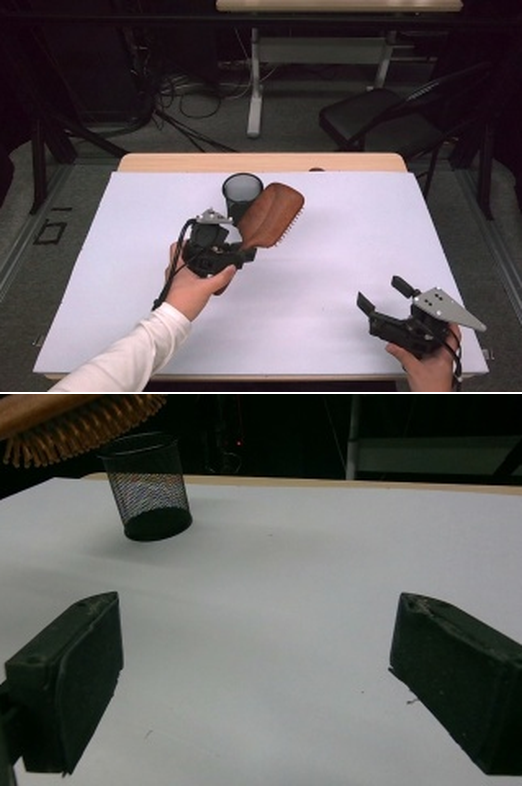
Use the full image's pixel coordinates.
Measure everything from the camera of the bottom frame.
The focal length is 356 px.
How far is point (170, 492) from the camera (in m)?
0.381
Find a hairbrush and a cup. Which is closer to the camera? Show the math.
Hairbrush: pixel (72, 422), depth ≈ 21.0 cm
Cup: pixel (149, 488), depth ≈ 36.7 cm
Comparison: 21.0 < 36.7
Answer: hairbrush
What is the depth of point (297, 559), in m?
0.327
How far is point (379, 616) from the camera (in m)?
0.251
